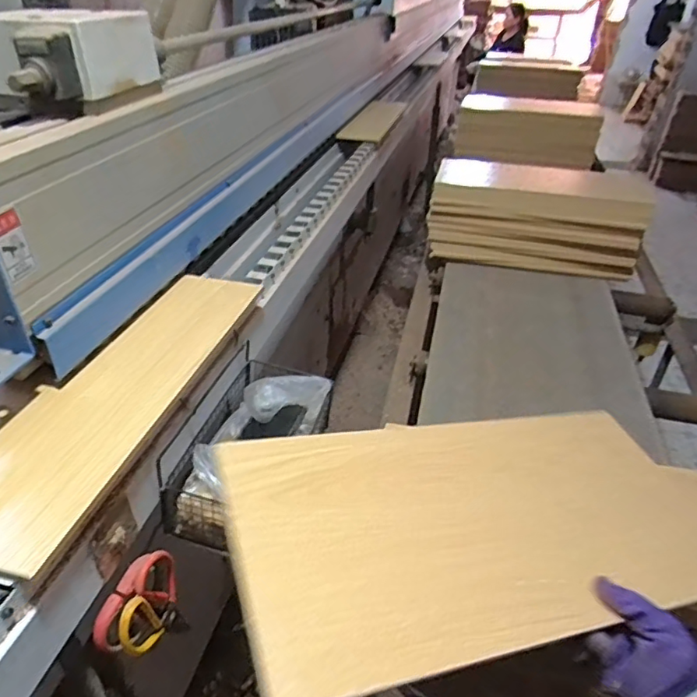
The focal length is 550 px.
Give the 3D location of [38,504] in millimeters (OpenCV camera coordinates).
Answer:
(-272, 137, 461)

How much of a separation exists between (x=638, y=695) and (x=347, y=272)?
64.40 inches

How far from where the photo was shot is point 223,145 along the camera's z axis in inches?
35.10

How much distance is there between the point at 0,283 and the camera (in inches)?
19.60

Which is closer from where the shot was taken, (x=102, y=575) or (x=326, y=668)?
(x=326, y=668)

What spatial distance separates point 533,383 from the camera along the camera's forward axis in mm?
1059

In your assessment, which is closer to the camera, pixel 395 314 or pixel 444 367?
pixel 444 367

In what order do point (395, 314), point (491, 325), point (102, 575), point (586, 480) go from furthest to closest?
point (395, 314), point (491, 325), point (586, 480), point (102, 575)

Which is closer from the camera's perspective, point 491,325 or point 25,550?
point 25,550

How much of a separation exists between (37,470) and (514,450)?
0.497 meters

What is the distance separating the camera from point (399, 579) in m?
0.436

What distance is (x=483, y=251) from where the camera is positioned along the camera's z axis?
4.893 feet

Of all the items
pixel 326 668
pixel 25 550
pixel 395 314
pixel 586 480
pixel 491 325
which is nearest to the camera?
pixel 326 668

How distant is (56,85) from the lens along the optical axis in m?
0.585

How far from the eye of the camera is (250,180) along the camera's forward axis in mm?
1012

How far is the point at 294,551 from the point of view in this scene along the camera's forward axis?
1.398 ft

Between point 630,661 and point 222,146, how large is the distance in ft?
2.796

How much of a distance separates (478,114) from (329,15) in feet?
3.607

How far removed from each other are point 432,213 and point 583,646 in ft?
3.877

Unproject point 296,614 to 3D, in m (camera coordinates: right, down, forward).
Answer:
(-0.038, 0.195, 0.384)

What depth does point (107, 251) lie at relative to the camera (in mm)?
696

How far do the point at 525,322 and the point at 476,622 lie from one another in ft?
2.886

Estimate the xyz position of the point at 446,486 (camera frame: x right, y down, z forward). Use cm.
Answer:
(9.9, 13.9, 54.3)
